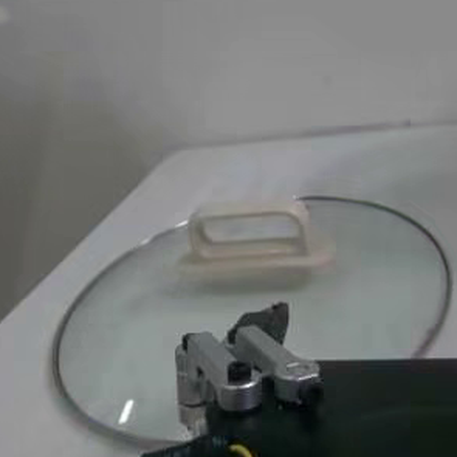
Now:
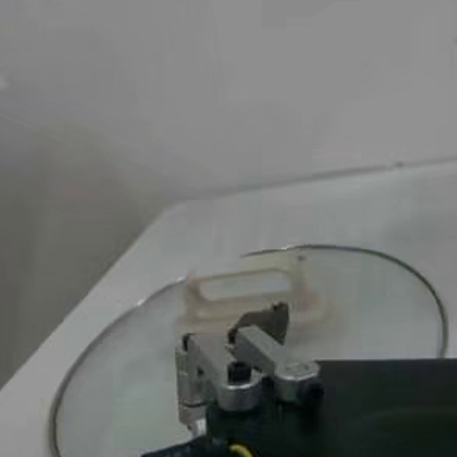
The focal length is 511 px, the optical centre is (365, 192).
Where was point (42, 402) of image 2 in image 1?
[44, 333]
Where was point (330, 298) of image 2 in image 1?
[334, 248]
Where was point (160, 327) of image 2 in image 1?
[163, 267]
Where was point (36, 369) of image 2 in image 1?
[38, 302]
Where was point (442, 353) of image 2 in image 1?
[444, 312]
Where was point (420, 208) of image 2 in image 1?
[427, 167]
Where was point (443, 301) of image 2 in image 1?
[448, 256]
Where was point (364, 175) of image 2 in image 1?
[371, 133]
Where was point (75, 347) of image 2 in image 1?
[77, 284]
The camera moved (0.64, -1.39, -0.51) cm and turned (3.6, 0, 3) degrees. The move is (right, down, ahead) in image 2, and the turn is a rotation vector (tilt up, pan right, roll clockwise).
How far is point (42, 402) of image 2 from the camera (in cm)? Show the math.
Same point in image 1: (44, 333)
Lens distortion: too large to triangulate
Depth by eye ≈ 36.0 cm
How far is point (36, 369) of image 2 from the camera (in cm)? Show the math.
Same point in image 1: (38, 302)
Lens distortion: too large to triangulate
Depth by eye ≈ 39.7 cm
